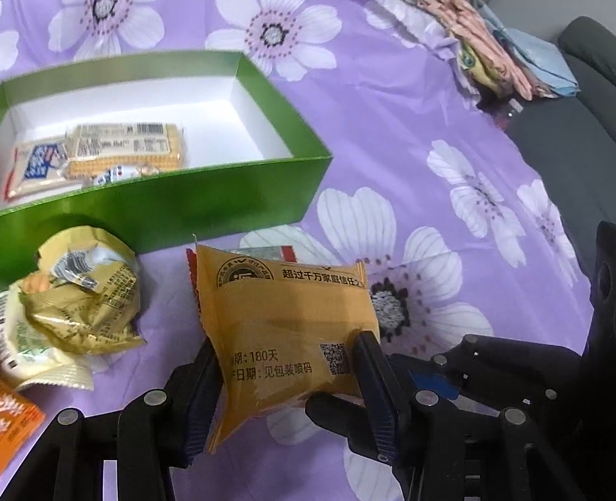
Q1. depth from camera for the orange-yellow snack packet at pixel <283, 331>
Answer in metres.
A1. about 0.107 m

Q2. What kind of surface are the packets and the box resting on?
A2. They are resting on a purple cloth printed with large white flowers.

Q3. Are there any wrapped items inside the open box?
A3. Yes, there are.

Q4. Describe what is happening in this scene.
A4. A black robotic gripper is holding an orange-yellow packet with Chinese text on it, above a purple flowered cloth. A green box with a white interior holds a few wrapped snacks, and more packets lie on the cloth at the left. A pile of fabric and a dark grey padded surface can be seen at the upper right.

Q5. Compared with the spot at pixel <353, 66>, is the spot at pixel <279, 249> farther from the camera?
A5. no

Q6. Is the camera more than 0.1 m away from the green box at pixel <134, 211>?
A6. yes

